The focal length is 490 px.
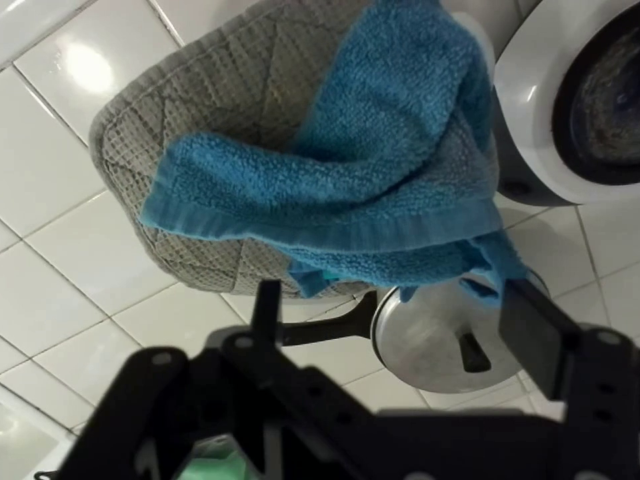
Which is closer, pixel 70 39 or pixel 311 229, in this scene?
pixel 311 229

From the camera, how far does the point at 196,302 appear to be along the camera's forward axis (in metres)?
0.490

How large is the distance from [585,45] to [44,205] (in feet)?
1.419

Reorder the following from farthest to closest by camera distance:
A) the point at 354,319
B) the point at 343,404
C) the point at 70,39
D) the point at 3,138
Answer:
the point at 354,319 > the point at 3,138 > the point at 70,39 > the point at 343,404

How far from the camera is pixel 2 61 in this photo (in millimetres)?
351

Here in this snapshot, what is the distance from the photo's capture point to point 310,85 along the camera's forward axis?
233 millimetres

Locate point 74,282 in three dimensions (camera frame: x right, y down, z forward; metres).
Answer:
(-0.236, 0.041, 0.463)

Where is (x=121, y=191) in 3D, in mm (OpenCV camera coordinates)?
(-112, -27, 273)

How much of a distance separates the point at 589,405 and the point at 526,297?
60 mm

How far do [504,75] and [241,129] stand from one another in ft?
0.727

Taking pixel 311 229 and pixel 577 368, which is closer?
pixel 577 368

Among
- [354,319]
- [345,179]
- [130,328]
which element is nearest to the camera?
[345,179]

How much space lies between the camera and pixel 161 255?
11.09 inches

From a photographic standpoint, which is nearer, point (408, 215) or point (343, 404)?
point (343, 404)

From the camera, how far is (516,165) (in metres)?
0.383

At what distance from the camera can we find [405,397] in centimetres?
60.7

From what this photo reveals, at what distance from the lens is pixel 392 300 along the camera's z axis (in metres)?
0.434

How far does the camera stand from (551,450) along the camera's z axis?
0.282 feet

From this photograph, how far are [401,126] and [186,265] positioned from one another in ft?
0.502

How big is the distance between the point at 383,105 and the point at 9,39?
0.975 feet

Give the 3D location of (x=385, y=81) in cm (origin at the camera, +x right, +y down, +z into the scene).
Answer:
(2.6, -6.5, 20.1)

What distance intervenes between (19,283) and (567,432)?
19.70 inches

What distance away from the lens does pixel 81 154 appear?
39.2 cm
